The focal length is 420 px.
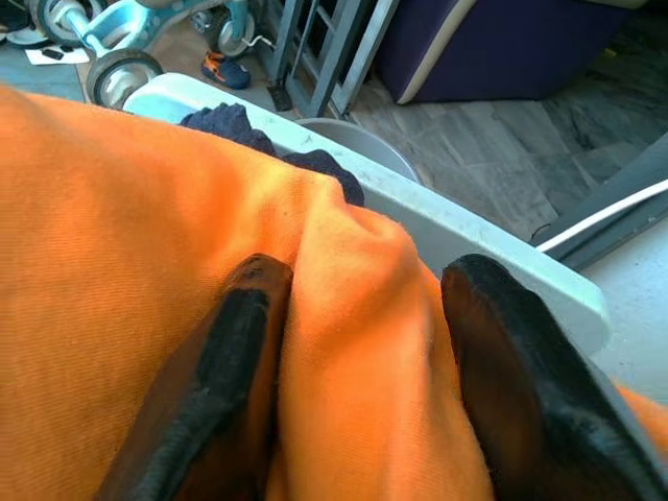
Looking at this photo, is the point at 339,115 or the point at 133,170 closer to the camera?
the point at 133,170

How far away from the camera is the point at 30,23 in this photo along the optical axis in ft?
3.206

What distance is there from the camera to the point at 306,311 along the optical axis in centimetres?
8.2

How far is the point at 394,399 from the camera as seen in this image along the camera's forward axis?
68 millimetres

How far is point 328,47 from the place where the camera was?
1.009 metres

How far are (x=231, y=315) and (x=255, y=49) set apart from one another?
1171mm

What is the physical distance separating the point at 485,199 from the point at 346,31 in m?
0.530

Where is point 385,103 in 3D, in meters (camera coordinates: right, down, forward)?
(0.144, -0.383, 1.154)

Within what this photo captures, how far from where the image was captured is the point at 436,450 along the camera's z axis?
0.062m

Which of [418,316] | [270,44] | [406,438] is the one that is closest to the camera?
[406,438]

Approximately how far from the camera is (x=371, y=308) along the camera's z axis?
3.22 inches

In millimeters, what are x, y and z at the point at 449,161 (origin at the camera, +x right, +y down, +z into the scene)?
(307, -220, 1117)

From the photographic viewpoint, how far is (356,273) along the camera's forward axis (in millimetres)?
84

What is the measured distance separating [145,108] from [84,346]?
0.241m

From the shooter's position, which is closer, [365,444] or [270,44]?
[365,444]

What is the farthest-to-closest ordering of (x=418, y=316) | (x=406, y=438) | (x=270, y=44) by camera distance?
(x=270, y=44) → (x=418, y=316) → (x=406, y=438)

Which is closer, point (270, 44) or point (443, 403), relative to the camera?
point (443, 403)

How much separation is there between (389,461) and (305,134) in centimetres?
22.9

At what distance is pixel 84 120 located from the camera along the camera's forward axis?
92 mm

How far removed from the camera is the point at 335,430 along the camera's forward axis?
0.068 m

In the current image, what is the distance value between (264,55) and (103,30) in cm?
36.4

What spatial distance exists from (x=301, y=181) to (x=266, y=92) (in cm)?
104.2

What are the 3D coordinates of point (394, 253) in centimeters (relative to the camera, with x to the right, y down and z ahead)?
(1.3, 0.2, 9.4)
